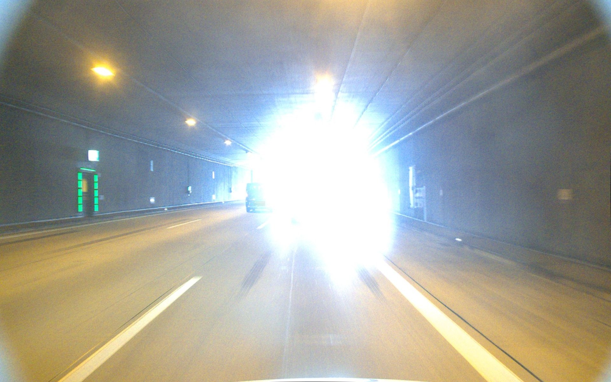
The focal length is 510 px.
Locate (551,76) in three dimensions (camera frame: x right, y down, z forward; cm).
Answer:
(522, -230, 1111)

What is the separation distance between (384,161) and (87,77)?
24254 mm

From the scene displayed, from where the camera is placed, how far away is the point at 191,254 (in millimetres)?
12390

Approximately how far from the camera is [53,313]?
6386mm

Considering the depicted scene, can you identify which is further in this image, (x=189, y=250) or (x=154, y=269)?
(x=189, y=250)

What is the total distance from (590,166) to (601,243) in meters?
1.40

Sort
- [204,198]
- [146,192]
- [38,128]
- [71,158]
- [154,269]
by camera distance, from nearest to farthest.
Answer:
[154,269], [38,128], [71,158], [146,192], [204,198]

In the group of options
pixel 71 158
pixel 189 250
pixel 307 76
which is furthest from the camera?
pixel 71 158

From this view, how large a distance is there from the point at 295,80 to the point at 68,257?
29.9ft

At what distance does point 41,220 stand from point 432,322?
61.5ft

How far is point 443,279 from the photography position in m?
9.24

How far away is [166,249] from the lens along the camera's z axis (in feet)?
44.3

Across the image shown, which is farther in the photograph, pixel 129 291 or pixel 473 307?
pixel 129 291

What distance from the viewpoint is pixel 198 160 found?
159ft

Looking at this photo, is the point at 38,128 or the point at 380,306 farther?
the point at 38,128

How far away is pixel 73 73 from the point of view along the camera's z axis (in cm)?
1565

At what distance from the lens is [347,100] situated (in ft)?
71.3

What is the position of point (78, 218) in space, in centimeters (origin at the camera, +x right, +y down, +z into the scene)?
(-1077, 134, 2381)

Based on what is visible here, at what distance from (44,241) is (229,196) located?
48.3 meters

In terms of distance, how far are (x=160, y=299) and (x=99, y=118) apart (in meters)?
19.5

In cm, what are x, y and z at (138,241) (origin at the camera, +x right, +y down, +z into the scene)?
(-506, 151, 1514)

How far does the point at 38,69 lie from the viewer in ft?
49.3

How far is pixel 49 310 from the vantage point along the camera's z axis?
21.4ft
